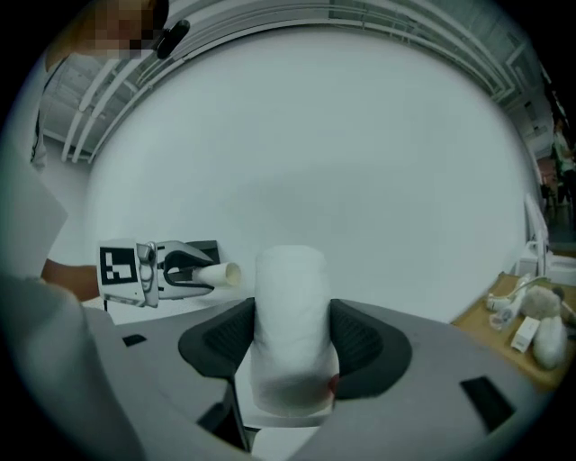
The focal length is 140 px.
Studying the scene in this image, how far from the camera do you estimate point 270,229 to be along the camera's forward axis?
0.331m

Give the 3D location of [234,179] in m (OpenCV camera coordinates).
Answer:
(-0.152, -0.139, 0.348)

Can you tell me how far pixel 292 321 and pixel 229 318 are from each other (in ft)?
0.126

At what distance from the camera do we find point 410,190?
302mm

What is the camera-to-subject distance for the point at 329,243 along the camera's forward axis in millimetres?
317

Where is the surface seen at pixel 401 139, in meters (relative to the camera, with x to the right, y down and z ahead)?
(0.357, -0.289, 0.310)

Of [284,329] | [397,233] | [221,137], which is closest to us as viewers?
[284,329]

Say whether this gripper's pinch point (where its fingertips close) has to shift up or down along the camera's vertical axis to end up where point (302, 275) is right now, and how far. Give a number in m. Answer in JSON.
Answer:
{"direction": "up", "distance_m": 0.020}

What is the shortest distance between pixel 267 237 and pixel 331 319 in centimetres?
26.3

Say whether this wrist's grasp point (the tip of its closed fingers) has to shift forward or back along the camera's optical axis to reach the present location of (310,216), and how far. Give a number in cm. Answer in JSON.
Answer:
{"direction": "forward", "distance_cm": 21.8}

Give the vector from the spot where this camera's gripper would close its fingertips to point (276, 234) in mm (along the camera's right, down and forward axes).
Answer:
(-24, -41, 223)

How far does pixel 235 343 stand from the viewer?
6.5 centimetres

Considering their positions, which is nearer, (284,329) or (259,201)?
(284,329)

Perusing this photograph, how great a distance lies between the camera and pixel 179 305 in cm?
34.9

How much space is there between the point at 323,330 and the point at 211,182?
42.7cm

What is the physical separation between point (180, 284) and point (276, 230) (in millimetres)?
231

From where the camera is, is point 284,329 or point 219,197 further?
point 219,197

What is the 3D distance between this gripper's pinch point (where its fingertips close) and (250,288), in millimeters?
260

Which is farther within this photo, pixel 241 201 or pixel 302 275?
pixel 241 201

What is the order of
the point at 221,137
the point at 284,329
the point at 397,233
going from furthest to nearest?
the point at 221,137
the point at 397,233
the point at 284,329

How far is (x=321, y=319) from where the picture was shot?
0.274ft

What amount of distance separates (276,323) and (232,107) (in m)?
0.614

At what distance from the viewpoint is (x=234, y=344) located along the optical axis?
6.5cm

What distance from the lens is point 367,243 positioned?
30.8cm

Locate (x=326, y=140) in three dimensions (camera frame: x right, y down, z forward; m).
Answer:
(0.102, -0.249, 0.331)

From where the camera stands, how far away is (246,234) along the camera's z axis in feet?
1.105

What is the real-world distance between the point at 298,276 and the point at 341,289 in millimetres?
274
